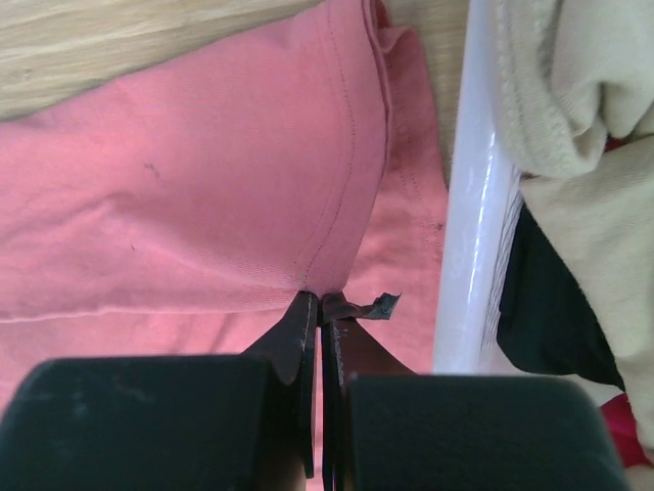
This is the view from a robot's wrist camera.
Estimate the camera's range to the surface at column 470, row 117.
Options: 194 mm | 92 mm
92 mm

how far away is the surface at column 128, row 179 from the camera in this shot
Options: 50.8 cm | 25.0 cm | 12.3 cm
25.0 cm

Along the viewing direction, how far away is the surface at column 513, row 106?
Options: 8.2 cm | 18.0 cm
8.2 cm

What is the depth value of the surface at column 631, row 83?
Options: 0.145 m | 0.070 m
0.070 m

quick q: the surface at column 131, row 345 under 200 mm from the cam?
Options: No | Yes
No

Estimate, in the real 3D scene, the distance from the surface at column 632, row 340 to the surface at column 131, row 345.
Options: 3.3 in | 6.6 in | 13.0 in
13.0 in

